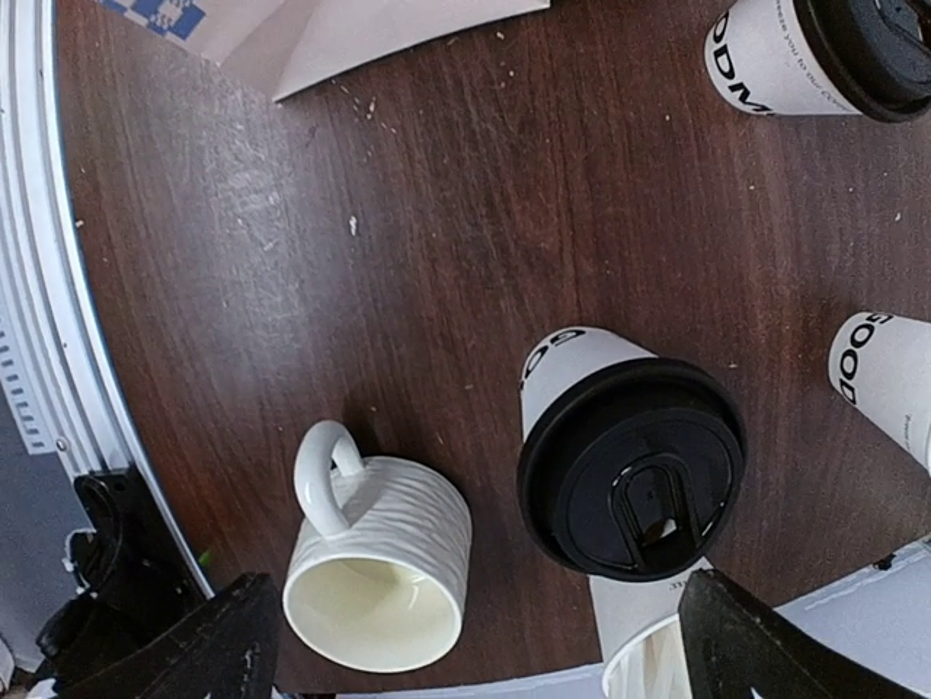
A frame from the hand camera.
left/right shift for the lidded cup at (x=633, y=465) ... right 50 mm
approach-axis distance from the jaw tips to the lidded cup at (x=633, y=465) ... 59 mm
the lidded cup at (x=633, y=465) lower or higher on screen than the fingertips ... higher
